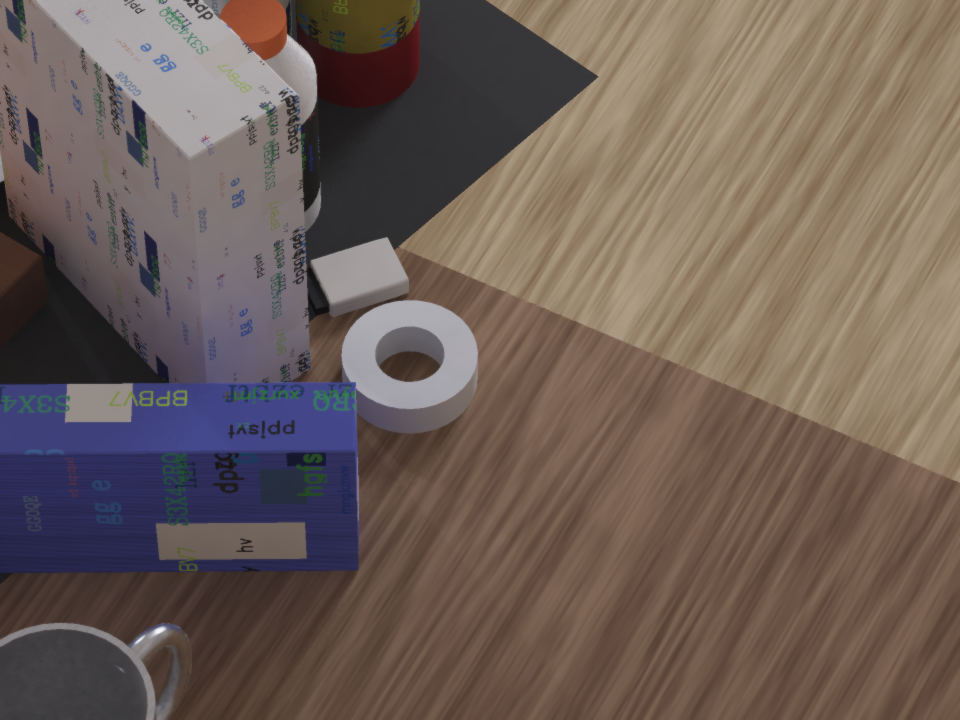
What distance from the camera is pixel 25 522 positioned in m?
1.69

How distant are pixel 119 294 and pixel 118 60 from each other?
6.31 inches

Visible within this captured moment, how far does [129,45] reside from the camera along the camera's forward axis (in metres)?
1.66

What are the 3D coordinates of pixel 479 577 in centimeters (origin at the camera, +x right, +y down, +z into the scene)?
(0.0, 9.7, 172.7)

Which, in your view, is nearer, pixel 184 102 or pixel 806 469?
pixel 184 102

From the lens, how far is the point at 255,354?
5.755 ft

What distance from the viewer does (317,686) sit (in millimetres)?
1692

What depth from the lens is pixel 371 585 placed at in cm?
172.4

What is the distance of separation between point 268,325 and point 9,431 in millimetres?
144

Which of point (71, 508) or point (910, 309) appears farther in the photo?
point (910, 309)

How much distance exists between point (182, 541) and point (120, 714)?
108mm

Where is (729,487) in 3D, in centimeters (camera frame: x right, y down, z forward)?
(11.3, 5.8, 175.8)

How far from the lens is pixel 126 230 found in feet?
5.66

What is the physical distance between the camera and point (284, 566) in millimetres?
1724

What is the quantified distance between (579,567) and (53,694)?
252mm

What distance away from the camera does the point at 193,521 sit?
5.559 ft

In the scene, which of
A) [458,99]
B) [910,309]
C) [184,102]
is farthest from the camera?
[910,309]

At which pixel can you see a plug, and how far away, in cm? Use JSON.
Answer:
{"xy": [355, 278], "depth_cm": 181.4}
